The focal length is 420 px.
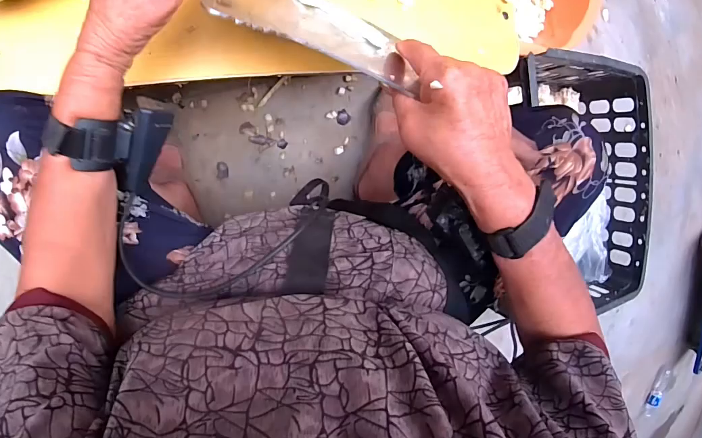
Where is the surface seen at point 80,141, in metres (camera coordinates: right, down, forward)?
(-0.173, -0.049, 0.224)

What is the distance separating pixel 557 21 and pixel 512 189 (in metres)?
0.696

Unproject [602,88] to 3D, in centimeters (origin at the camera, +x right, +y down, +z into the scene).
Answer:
(57.1, -26.9, 76.9)

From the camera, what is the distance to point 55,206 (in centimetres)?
22.3

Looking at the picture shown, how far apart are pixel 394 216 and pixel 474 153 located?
7.35 inches

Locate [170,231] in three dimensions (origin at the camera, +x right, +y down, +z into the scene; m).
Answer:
(-0.167, 0.013, 0.362)

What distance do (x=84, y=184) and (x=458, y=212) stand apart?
11.03 inches

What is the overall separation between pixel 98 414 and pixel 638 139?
93.5cm

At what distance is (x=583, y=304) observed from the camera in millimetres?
302

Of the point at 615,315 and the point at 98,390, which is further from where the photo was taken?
the point at 615,315

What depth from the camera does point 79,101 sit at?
0.709 feet

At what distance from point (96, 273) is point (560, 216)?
0.400 metres

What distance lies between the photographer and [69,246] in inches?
9.17

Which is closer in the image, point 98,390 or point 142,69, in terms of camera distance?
point 98,390

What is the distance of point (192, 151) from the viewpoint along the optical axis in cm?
62.7

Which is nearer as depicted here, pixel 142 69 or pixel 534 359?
pixel 534 359

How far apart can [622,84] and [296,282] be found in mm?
816

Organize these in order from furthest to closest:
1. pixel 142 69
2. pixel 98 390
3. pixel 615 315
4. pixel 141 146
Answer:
pixel 615 315, pixel 142 69, pixel 141 146, pixel 98 390

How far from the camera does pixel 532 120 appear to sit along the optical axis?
381 millimetres

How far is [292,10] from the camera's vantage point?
29.3 cm

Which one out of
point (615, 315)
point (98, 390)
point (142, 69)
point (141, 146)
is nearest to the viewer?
point (98, 390)

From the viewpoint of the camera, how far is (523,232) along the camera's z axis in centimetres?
27.9

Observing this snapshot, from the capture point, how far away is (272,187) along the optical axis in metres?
0.687
